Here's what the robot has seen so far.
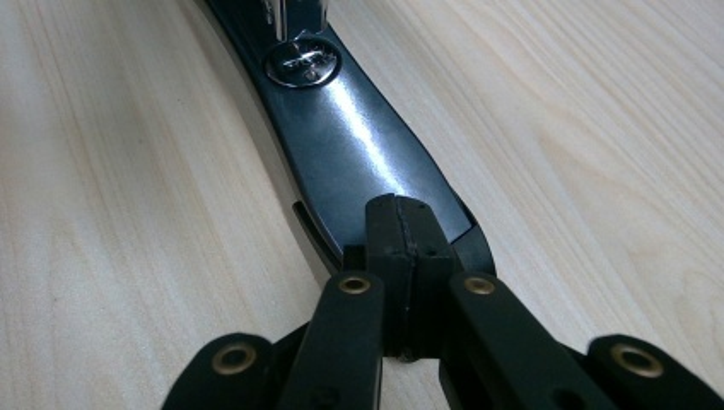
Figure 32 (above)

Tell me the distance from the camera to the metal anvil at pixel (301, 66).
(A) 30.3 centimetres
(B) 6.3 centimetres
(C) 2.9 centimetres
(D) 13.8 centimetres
(D)
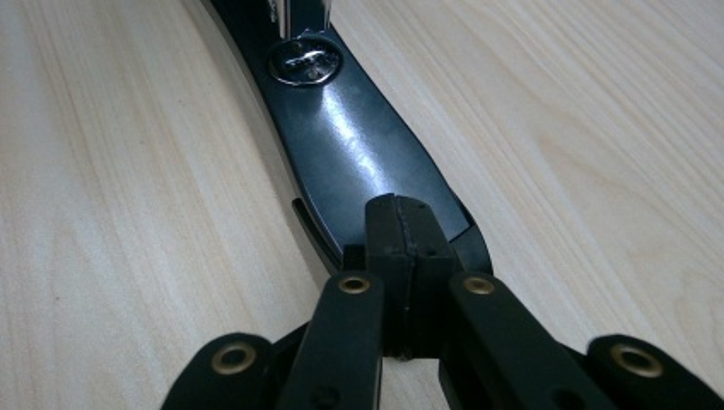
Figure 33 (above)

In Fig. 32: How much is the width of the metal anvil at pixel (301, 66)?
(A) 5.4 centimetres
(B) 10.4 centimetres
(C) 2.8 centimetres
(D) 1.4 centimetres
(C)
